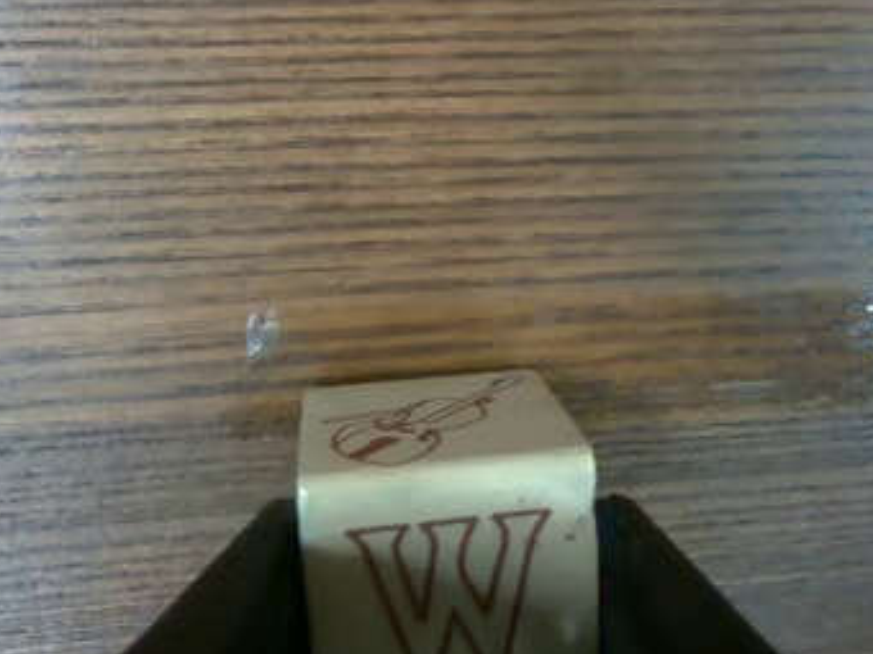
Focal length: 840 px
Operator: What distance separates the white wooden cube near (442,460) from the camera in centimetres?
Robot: 8.3
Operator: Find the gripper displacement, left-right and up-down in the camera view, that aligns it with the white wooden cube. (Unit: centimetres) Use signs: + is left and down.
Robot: (0.0, -1.6)
